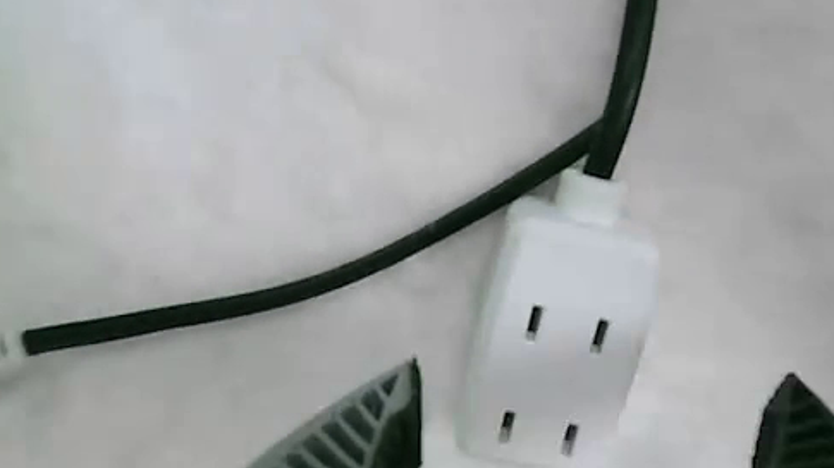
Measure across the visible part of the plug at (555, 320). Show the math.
Physical span ≈ 3.1 cm
Edge pixels: (483, 300), (643, 346)
Apparent span = √((643 − 483)² + (346 − 300)²) = 166 px
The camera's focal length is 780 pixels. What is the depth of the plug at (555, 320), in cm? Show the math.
Depth = focal length × physical span ÷ apparent span = 780 × 3.1 ÷ 166 = 14.6 cm
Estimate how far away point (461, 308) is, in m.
0.150
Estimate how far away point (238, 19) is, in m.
0.131
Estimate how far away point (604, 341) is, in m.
0.147
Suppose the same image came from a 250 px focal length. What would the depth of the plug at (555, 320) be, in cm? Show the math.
Depth = focal length × physical span ÷ apparent span = 250 × 3.1 ÷ 166 = 4.7 cm
